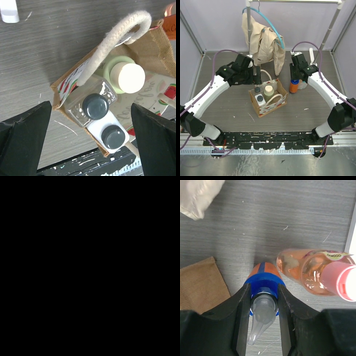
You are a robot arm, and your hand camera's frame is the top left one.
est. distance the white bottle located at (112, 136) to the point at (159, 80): 7.1 inches
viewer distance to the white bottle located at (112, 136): 8.4 inches
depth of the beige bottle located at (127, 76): 8.6 inches
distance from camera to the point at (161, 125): 3.4 inches
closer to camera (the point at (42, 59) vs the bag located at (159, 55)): the bag located at (159, 55)
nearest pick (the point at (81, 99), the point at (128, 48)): the point at (81, 99)
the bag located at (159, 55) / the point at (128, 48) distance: 4.9 inches
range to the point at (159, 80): 12.2 inches
